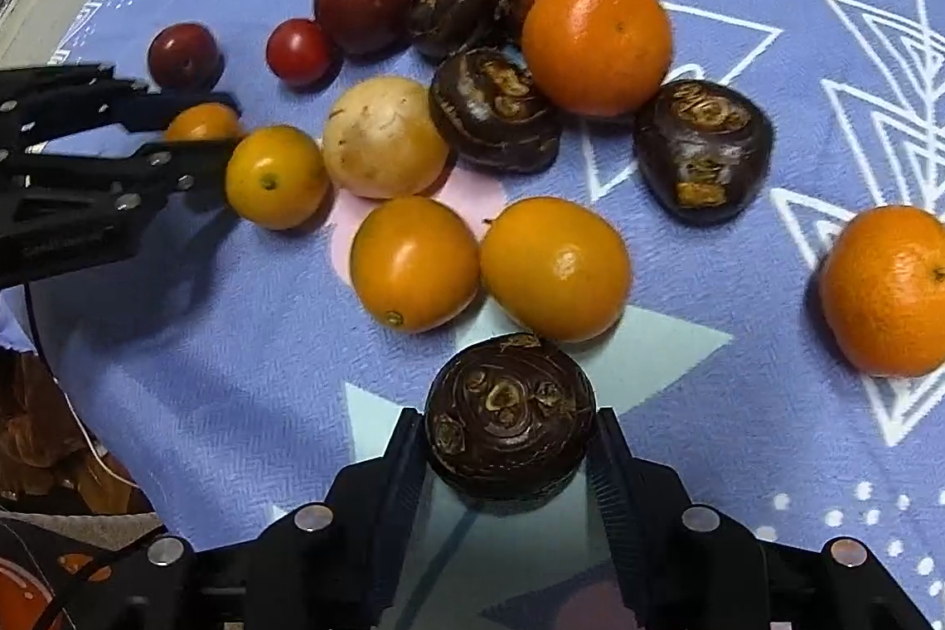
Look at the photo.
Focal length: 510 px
To get the dark brown fruit near 702,138 more centred, should the arm rotate the camera a bit left?
Answer:
no
If this photo were flipped horizontally, left to right, would the dark brown fruit near 702,138 be on the right or left side of the small orange fruit near 412,254?
Answer:
left
